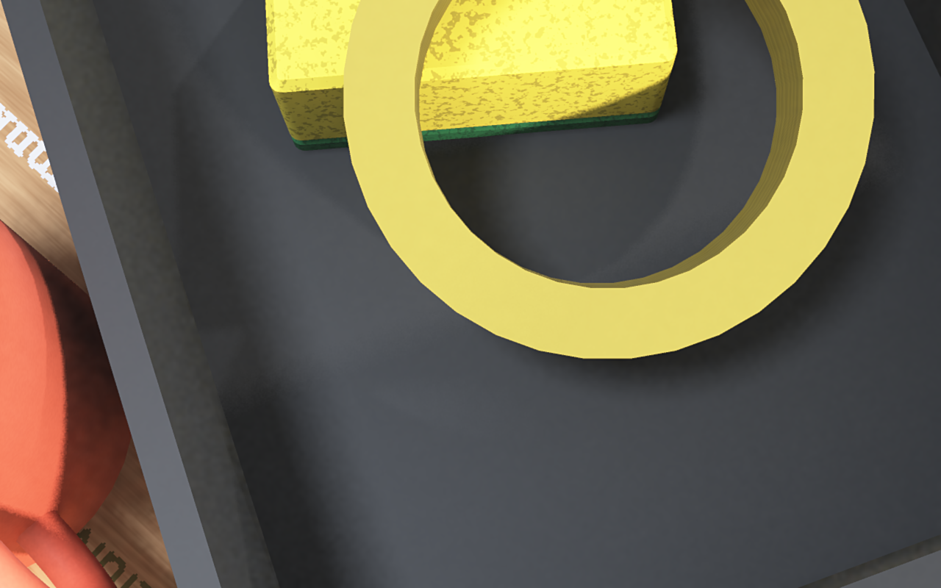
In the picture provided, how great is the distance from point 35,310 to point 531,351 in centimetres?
11.4

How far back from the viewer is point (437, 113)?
0.316 meters

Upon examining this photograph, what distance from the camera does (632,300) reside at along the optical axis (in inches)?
10.82

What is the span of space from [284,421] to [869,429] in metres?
0.132

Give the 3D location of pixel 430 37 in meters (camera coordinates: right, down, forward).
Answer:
(-0.008, -0.053, 0.291)

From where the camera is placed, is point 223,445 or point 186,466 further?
point 223,445

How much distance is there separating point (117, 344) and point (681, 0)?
167 mm

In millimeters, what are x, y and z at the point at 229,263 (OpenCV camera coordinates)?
(-56, -7, 327)

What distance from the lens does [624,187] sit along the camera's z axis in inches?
12.98

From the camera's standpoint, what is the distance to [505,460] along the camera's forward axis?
0.315 metres

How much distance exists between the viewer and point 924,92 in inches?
13.15

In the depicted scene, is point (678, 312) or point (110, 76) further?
point (110, 76)

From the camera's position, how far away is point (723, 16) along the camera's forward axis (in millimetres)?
340

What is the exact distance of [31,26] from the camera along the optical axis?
0.867ft

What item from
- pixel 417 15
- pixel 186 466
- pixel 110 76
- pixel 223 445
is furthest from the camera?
pixel 110 76

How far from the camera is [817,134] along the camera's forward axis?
0.273 metres

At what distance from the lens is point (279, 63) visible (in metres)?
0.297

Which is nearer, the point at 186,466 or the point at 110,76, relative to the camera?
the point at 186,466

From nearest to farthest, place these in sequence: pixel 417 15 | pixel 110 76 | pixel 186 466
pixel 186 466 → pixel 417 15 → pixel 110 76

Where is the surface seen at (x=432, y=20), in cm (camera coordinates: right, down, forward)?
(-0.8, -5.5, 28.1)

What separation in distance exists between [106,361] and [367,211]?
70mm

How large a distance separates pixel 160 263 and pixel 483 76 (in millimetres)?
80

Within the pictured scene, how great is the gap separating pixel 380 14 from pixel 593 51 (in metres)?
0.050
